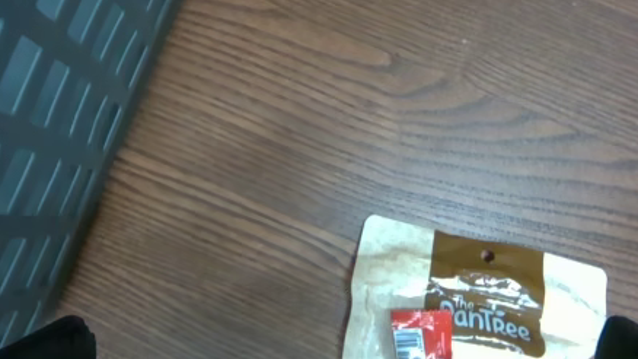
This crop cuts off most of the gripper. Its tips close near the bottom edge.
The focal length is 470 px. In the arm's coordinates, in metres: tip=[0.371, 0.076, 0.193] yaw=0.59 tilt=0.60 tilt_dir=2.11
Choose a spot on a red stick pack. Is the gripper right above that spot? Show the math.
Red stick pack: at (420, 326)
Spot straight below the gripper: (322, 278)
Gap right in the image ≈ 0.054 m
Gap up in the image ≈ -0.024 m
Image right, in the arm's axes = (cos(yaw), sin(yaw)) = (cos(0.59), sin(0.59)) = (0.831, 0.556)
Image up, in the arm's axes = (-sin(yaw), cos(yaw)) = (-0.556, 0.831)
Move = gap right × image right + gap up × image up = 0.054 × (0.831, 0.556) + (-0.024) × (-0.556, 0.831) = (0.058, 0.010) m
New position = tip + move = (0.371, 0.076) + (0.058, 0.010) = (0.429, 0.086) m
Distance to move = √(0.058² + 0.010²) = 0.059 m
Lined up (within 0.02 m)? 0.059 ≥ 0.02, so no
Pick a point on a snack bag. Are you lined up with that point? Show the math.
Snack bag: at (525, 298)
Spot straight below the gripper: (322, 278)
Gap right in the image ≈ 0.119 m
Gap up in the image ≈ -0.010 m
Image right, in the arm's axes = (cos(yaw), sin(yaw)) = (cos(0.59), sin(0.59)) = (0.831, 0.556)
Image up, in the arm's axes = (-sin(yaw), cos(yaw)) = (-0.556, 0.831)
Move = gap right × image right + gap up × image up = 0.119 × (0.831, 0.556) + (-0.010) × (-0.556, 0.831) = (0.104, 0.058) m
New position = tip + move = (0.371, 0.076) + (0.104, 0.058) = (0.475, 0.134) m
Distance to move = √(0.104² + 0.058²) = 0.119 m
Lined up (within 0.02 m)? 0.119 ≥ 0.02, so no
